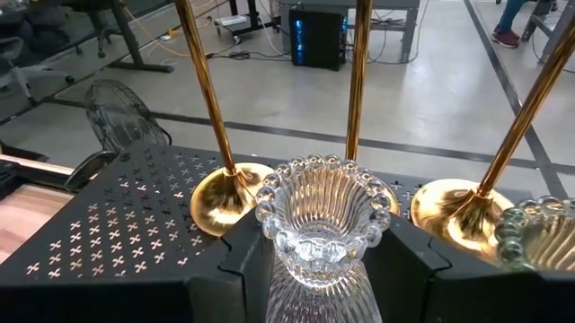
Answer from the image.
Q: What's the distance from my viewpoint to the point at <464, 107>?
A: About 206 centimetres from the camera.
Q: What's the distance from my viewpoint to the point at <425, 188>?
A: About 19 centimetres from the camera.
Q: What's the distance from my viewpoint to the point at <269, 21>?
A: About 330 centimetres from the camera.
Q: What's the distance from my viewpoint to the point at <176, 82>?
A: About 265 centimetres from the camera.
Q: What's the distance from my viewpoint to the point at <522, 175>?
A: About 153 centimetres from the camera.
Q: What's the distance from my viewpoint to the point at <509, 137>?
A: About 13 centimetres from the camera.
